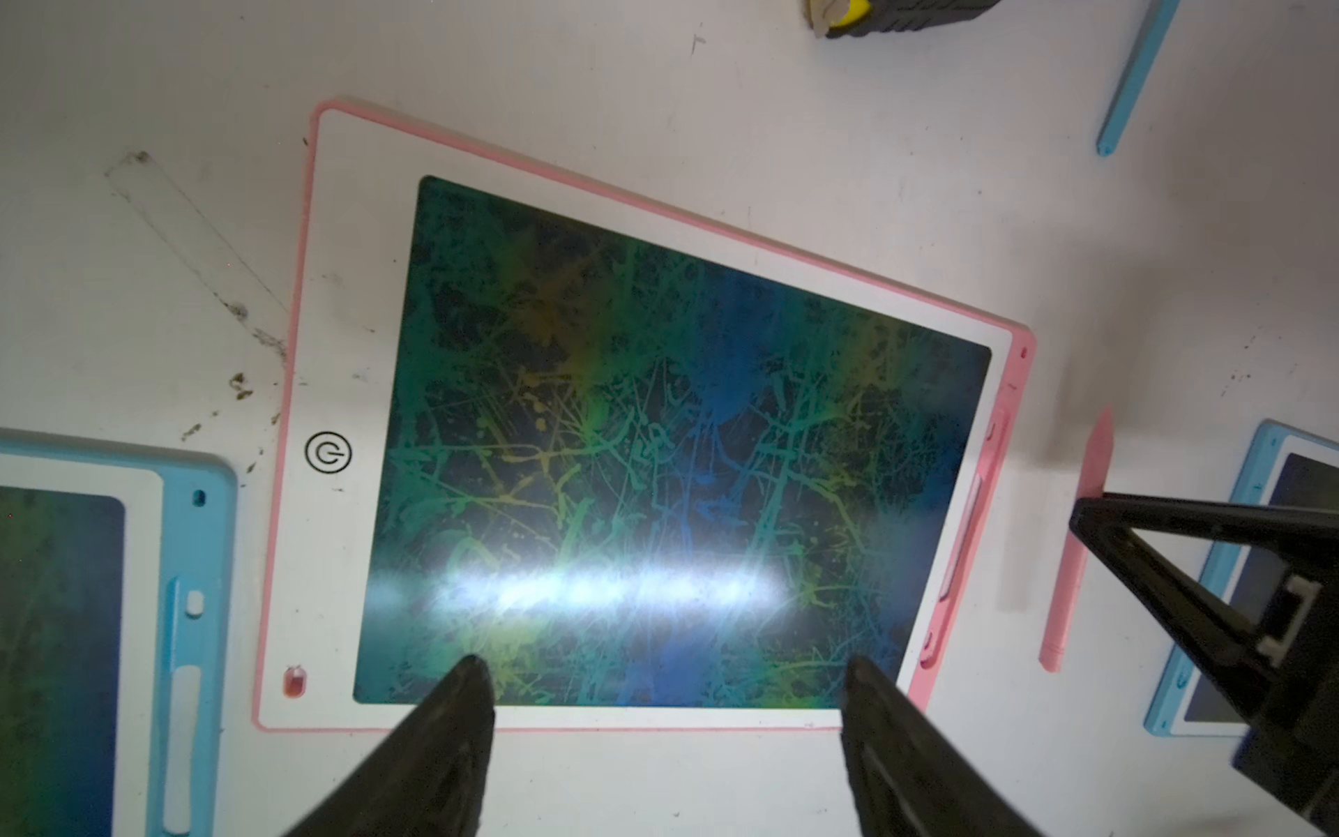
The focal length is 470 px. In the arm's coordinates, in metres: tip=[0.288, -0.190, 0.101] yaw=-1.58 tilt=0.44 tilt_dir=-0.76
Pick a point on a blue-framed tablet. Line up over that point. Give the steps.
Blue-framed tablet: at (114, 521)
Where the gripper would land: (597, 523)
Offset right in the picture: about -0.141 m
Offset up in the picture: about 0.016 m
Picture right, in the arm's axes = (cos(yaw), sin(yaw)) = (cos(-1.58), sin(-1.58)) = (-0.009, -1.000)
Picture up, in the arm's axes = (-sin(yaw), cos(yaw)) = (1.000, -0.009)
Move = offset right * picture right + offset up * picture up = -0.141 * (-0.009, -1.000) + 0.016 * (1.000, -0.009) = (0.017, 0.141) m
Goal = tip + move = (0.288, -0.190) + (0.017, 0.141) = (0.305, -0.049) m
Length of the move = sqrt(0.017^2 + 0.141^2) = 0.142 m
Lined up before the move (within 0.02 m)? 0.142 >= 0.02, so no
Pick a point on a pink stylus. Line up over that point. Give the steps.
Pink stylus: at (1067, 577)
Where the gripper would land: (597, 523)
Offset right in the picture: about 0.240 m
Offset up in the picture: about -0.051 m
Picture right, in the arm's axes = (cos(yaw), sin(yaw)) = (cos(-1.58), sin(-1.58)) = (-0.009, -1.000)
Picture up, in the arm's axes = (-sin(yaw), cos(yaw)) = (1.000, -0.009)
Move = offset right * picture right + offset up * picture up = 0.240 * (-0.009, -1.000) + (-0.051) * (1.000, -0.009) = (-0.053, -0.240) m
Goal = tip + move = (0.288, -0.190) + (-0.053, -0.240) = (0.235, -0.430) m
Length of the move = sqrt((-0.053)^2 + (-0.240)^2) = 0.246 m
Lined up before the move (within 0.02 m)? 0.246 >= 0.02, so no
